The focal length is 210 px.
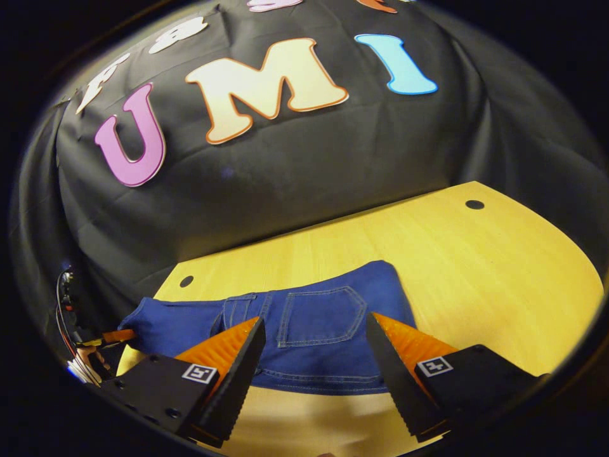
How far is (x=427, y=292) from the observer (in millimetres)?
275

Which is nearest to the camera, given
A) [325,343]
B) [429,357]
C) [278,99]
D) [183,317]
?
[429,357]

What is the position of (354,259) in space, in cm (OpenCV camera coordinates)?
(10.3, 7.3, 40.3)

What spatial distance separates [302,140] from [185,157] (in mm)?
303

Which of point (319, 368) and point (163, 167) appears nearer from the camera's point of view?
point (319, 368)

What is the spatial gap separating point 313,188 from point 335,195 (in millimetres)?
63

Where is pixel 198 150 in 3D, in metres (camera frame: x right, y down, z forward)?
(-0.267, -0.224, 0.427)

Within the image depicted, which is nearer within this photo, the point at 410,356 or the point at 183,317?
the point at 410,356

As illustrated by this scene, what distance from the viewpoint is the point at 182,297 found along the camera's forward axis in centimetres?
44.7

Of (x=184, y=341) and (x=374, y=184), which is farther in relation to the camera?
(x=374, y=184)

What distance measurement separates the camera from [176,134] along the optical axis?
396mm

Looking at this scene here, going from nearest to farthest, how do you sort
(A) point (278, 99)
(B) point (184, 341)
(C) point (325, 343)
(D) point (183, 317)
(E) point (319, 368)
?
(E) point (319, 368)
(C) point (325, 343)
(B) point (184, 341)
(D) point (183, 317)
(A) point (278, 99)

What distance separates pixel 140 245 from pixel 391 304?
755 millimetres

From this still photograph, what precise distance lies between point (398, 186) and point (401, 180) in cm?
2.2

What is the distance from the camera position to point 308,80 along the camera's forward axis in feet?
1.218

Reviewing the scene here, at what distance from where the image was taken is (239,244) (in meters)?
0.585

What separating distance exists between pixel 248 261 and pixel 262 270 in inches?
2.95

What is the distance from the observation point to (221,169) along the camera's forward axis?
461 mm

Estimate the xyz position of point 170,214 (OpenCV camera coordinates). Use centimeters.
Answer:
(-39.4, -5.0, 50.3)

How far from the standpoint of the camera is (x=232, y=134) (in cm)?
42.1

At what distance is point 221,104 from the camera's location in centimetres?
38.1

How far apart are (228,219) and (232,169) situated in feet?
0.520

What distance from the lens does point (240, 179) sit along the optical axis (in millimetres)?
481
